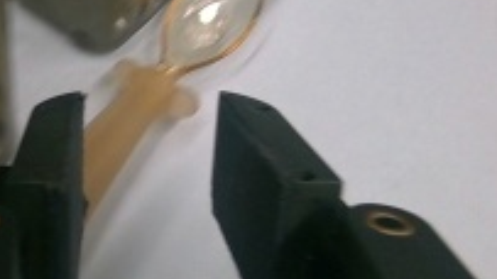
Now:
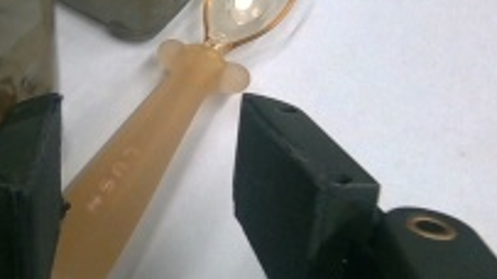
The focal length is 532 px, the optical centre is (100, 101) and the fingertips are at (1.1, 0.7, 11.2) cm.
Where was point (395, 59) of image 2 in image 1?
[345, 88]
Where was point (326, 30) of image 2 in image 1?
[282, 56]
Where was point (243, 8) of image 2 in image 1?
[201, 33]
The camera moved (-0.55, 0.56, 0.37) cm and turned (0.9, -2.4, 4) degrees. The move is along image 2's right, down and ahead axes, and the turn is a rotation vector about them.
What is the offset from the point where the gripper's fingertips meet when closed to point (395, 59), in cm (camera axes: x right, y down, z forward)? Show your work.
Same point in image 1: (345, 88)
Lens distortion: small
With the camera's turn undone = (345, 88) rotated by (-0.9, 2.4, -4) degrees = (371, 78)
Parallax in x = 371 - 395 = -24 px
Pixels from centre = 371 - 100 = 271 px
Depth = (focal length * move right - pixels from centre * move ahead) / parallax = (532 * (-0.55) - 271 * 0.37) / (-24) = (-292.6 - 100.27) / (-24) = -392.87 / (-24) = 16.4 cm
Right of the camera = (x - centre x) * depth / focal length = (395 - 100) * 16.4 / 532 = 9.1 cm
Down from the camera = (y - centre y) * depth / focal length = (59 - 101) * 16.4 / 532 = -1.3 cm
Offset = (right, down, depth) - fingertips = (9.1, -1.3, 16.4) - (1.1, 0.7, 11.2) = (8.0, -2.0, 5.2) cm
Between the fingers? no
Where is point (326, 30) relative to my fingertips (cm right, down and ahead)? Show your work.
Same point in image 1: (282, 56)
Lens distortion: small, but the parallax is too slight for a reliable depth
Estimated depth ~ 16.9 cm
Right of the camera = (x - centre x) * depth / focal length = (326 - 100) * 16.9 / 532 = 7.2 cm
Down from the camera = (y - centre y) * depth / focal length = (30 - 101) * 16.9 / 532 = -2.3 cm
Offset = (right, down, depth) - fingertips = (7.2, -2.3, 16.9) - (1.1, 0.7, 11.2) = (6.1, -3.0, 5.7) cm
Between the fingers? no
